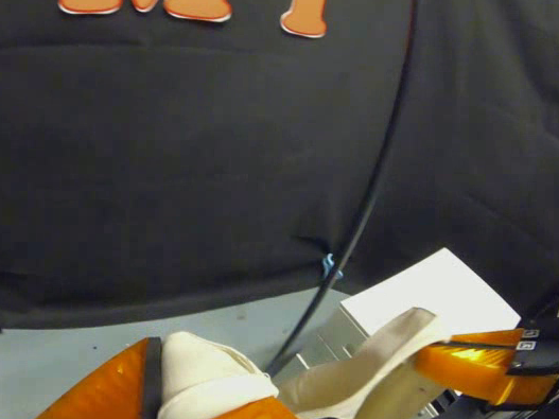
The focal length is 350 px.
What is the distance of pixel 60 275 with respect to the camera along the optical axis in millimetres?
857

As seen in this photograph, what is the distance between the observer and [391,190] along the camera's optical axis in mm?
1055

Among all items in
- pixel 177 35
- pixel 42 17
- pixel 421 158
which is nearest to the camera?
pixel 42 17

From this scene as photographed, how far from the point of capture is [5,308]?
0.783 meters

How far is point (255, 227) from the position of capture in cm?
112.2

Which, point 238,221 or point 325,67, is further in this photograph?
point 238,221

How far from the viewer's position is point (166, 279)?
109.9cm

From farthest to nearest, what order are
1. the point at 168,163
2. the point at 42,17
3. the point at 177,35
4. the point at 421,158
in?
1. the point at 421,158
2. the point at 168,163
3. the point at 177,35
4. the point at 42,17

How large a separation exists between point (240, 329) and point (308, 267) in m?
0.411

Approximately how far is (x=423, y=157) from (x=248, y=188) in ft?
1.823

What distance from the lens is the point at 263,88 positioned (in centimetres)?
78.8

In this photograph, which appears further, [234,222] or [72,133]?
[234,222]

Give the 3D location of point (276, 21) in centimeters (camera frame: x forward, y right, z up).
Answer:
(68.2, 2.8, 48.4)

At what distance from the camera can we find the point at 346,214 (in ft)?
4.293

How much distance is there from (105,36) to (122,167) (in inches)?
13.96

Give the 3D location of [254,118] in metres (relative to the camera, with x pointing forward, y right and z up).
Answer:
(0.834, -0.056, 0.260)

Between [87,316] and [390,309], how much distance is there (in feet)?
3.012

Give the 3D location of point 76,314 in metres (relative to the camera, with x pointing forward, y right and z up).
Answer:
(0.928, -0.636, -0.417)

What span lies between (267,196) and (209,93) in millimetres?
431

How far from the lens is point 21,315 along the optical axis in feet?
2.676

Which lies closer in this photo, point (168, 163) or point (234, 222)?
point (168, 163)

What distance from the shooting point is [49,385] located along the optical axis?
27.74 inches

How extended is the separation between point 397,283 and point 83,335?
0.952m
